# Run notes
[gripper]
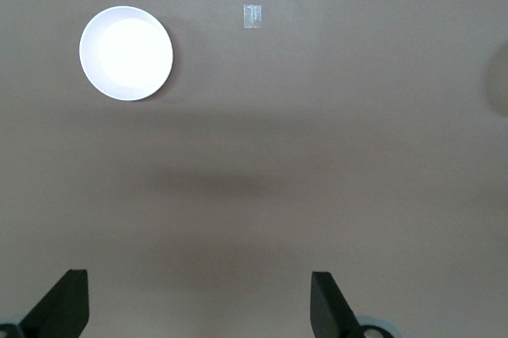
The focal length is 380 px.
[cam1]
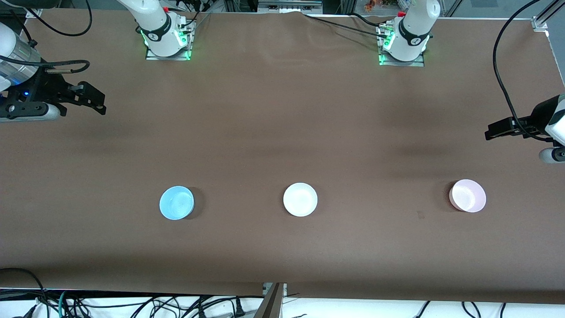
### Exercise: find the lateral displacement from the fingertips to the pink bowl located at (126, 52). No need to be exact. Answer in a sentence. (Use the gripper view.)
With respect to the gripper tips, the lateral displacement of the pink bowl located at (126, 52) is 0.13 m left.

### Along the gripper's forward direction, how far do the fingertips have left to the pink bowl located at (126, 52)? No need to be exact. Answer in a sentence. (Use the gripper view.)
Along the gripper's pointing direction, the pink bowl located at (126, 52) lies ahead of the fingertips by 0.37 m.

